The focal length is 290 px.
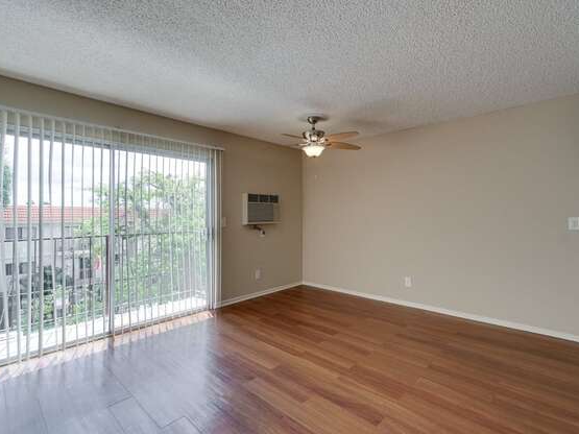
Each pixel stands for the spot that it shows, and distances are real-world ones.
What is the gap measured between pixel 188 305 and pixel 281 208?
214 centimetres

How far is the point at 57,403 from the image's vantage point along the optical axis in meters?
1.97

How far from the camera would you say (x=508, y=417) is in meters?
1.91

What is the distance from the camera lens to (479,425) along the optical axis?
183 cm

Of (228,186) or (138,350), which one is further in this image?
(228,186)

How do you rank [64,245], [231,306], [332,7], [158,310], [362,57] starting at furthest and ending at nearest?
[231,306] → [158,310] → [64,245] → [362,57] → [332,7]

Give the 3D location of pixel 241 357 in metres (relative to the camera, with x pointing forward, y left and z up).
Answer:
(2.67, 0.44, -1.28)

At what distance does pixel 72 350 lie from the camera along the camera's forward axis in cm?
275

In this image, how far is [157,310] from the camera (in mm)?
3458

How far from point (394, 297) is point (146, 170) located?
372 centimetres

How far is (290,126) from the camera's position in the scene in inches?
158

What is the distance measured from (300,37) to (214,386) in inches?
102

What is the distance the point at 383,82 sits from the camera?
2725 millimetres

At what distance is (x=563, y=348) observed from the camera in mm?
2887

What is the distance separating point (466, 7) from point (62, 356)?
410cm

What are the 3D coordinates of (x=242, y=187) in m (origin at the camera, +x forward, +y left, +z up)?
(4.45, 0.72, 0.45)

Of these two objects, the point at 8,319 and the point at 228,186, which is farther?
the point at 228,186

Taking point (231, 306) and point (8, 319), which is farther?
point (231, 306)

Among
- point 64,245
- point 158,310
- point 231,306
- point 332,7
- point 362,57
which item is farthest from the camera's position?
point 231,306

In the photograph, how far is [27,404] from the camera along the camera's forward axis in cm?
195

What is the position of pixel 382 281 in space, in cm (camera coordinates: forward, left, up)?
(442, -137, -95)

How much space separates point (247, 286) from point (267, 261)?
0.53 meters

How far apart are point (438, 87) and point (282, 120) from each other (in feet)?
5.77
